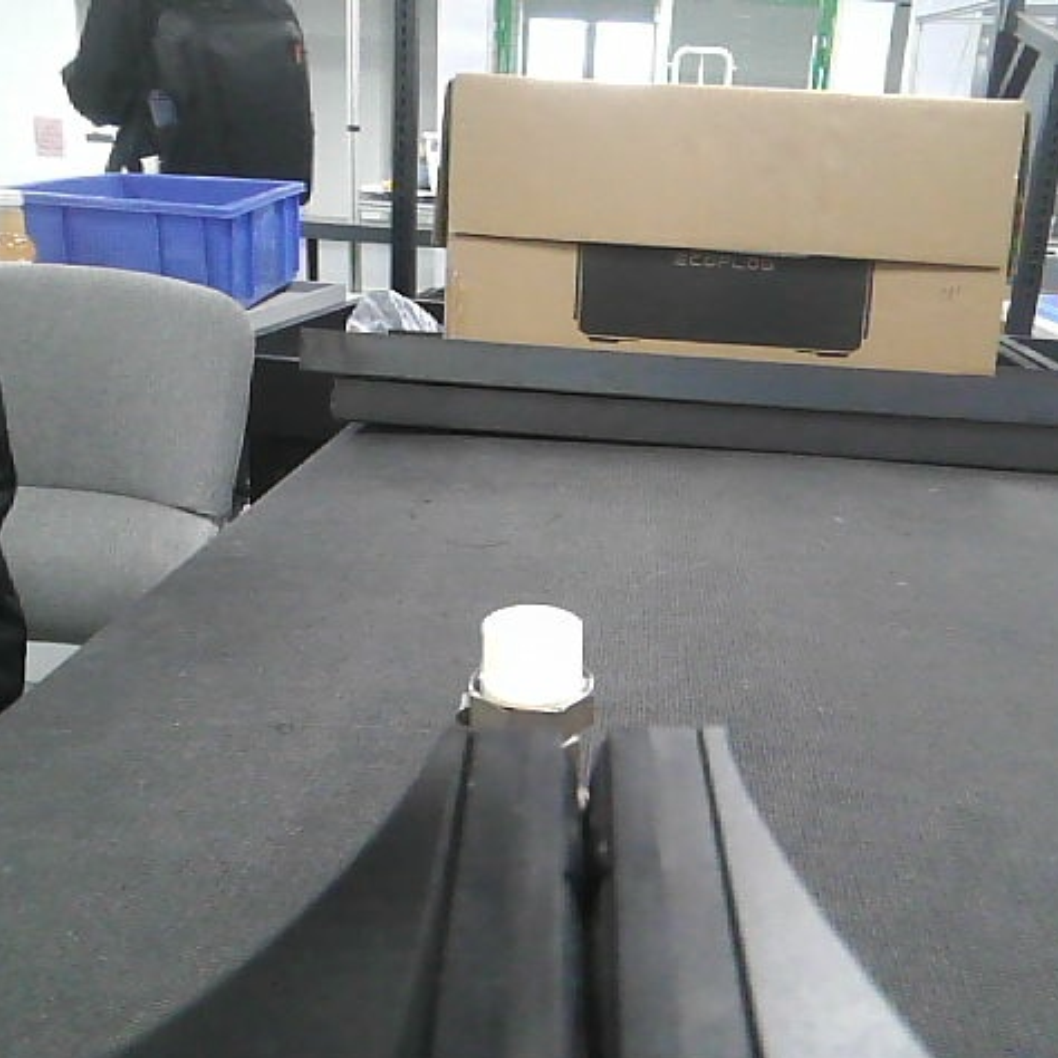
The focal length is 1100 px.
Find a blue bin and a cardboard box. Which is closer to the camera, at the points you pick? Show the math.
Blue bin: pixel (155, 226), depth ≈ 129.8 cm
Cardboard box: pixel (737, 226), depth ≈ 86.3 cm
Depths: 86.3 < 129.8
Closer to the camera: cardboard box
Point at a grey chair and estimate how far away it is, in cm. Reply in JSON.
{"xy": [110, 445], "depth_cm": 102.8}
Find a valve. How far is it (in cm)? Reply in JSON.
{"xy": [534, 652], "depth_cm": 38.5}
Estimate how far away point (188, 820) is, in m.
0.386
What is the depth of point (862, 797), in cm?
42.4
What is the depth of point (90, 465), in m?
1.033
